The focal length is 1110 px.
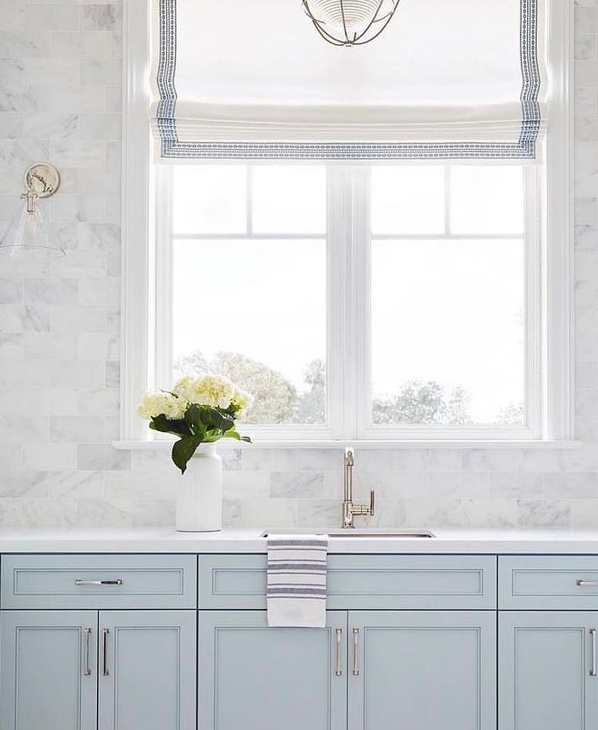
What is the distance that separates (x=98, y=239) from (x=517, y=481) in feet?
5.34

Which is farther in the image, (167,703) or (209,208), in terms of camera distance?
(209,208)

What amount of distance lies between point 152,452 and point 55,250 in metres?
0.75

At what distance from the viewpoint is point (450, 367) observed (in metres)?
3.85

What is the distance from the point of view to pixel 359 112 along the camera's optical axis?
12.3 feet

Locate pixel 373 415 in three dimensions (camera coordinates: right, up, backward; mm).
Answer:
(257, -173, -3854)

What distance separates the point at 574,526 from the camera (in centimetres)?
367

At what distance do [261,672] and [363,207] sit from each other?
5.22 ft

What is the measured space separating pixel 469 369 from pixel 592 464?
0.52m

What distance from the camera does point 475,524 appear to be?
3.71m

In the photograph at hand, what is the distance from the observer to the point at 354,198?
152 inches

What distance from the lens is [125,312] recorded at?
376cm

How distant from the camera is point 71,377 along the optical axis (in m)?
3.77

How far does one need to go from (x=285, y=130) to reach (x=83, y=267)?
83 cm

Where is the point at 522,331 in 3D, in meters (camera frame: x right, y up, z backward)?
(0.78, 0.12, -3.84)

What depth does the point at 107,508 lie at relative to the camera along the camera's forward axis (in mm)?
3756

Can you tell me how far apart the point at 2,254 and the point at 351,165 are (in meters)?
1.22

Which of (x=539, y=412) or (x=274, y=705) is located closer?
(x=274, y=705)

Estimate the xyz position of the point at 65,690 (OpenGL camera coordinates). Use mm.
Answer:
(-658, -921, -3241)

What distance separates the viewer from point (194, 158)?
3.79 metres
